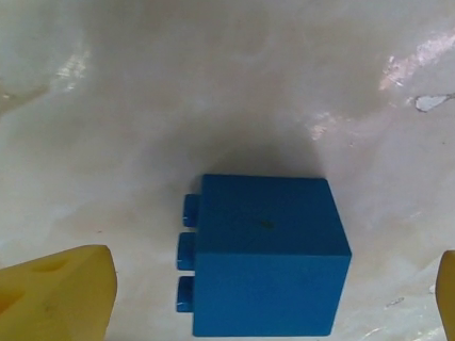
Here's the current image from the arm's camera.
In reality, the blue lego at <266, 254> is 0.04 m wide.
